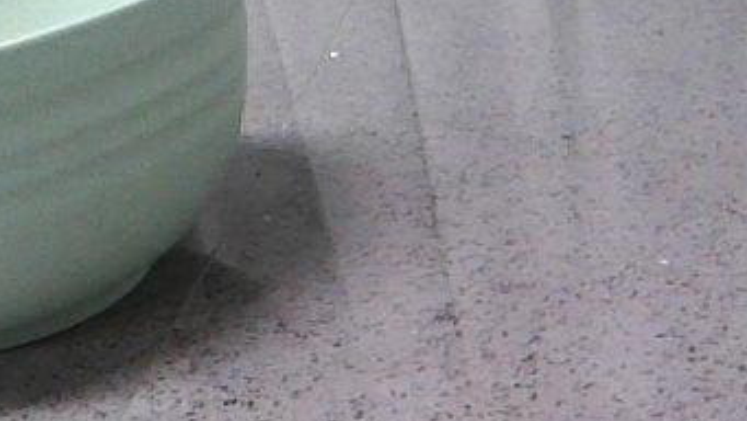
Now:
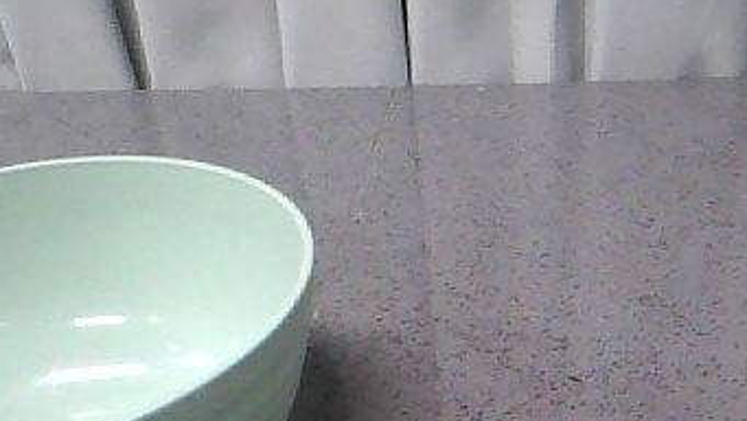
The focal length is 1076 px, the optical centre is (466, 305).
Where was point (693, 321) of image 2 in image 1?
[695, 80]
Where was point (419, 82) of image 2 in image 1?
out of view
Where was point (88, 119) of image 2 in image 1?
hidden
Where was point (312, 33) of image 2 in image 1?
out of view
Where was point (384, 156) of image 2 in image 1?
[360, 13]
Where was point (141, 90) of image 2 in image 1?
hidden
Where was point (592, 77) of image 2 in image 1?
out of view
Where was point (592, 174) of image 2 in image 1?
out of view
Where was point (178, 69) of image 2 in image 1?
out of view
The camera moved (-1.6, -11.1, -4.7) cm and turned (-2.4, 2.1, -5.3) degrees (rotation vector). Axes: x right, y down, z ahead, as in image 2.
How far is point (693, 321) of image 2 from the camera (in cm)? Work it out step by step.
Same point in image 1: (695, 80)
Lens distortion: small
Without the rotation = (695, 80) rotated by (2.4, -2.1, 5.3) degrees = (678, 55)
Parallax in y = 55 - 321 = -266 px
Pixels from centre = 55 - 305 = -250 px
Depth = (focal length * move down - pixels from centre * move ahead) / parallax = (1076 * (-11.1) - (-250) * (-4.7)) / (-266) = (-11943.6 - 1175) / (-266) = -13118.6 / (-266) = 49.3 cm
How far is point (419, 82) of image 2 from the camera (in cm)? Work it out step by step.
Same point in image 1: out of view, so can't triangulate
Depth by eye ≈ 77.3 cm
